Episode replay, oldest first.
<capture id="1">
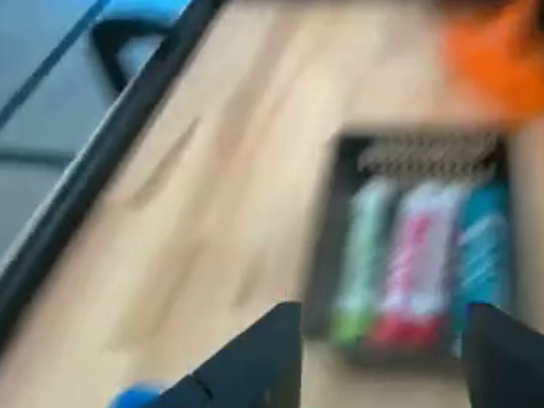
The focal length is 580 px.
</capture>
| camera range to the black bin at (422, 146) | 354 millimeters |
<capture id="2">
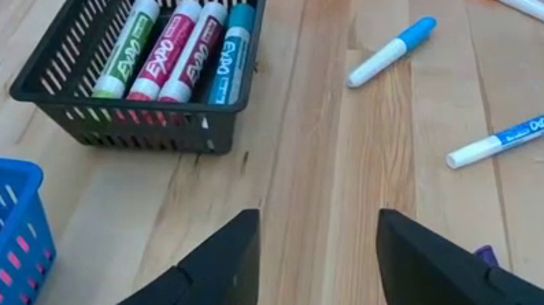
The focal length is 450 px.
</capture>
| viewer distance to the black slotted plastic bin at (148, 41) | 304 millimeters |
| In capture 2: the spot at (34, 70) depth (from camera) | 220 millimeters |
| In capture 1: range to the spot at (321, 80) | 496 millimeters |
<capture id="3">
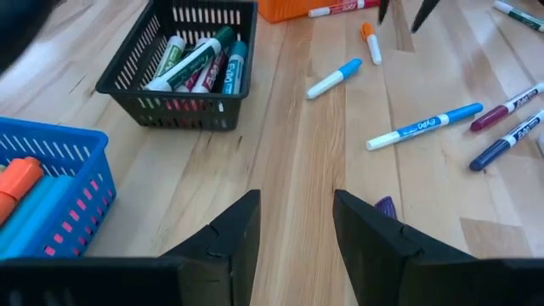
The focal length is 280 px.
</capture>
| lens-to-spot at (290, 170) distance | 228 millimeters |
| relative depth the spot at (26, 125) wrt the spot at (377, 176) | -56 millimeters |
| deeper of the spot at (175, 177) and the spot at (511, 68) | the spot at (511, 68) |
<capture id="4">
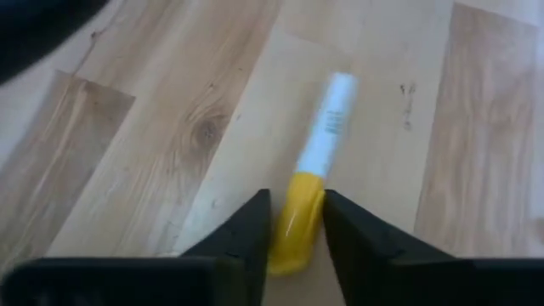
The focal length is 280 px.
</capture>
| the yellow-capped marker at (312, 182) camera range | 104 millimeters |
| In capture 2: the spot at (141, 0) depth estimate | 308 millimeters |
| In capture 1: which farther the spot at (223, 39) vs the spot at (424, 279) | the spot at (223, 39) |
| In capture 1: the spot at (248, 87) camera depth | 512 millimeters |
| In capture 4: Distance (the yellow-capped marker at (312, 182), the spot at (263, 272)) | 37 millimeters |
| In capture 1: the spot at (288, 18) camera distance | 580 millimeters |
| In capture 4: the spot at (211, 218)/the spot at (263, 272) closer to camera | the spot at (263, 272) |
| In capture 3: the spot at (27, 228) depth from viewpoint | 167 millimeters |
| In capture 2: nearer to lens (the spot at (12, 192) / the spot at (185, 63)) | the spot at (12, 192) |
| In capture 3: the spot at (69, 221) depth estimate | 156 millimeters |
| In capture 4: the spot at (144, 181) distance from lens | 111 millimeters |
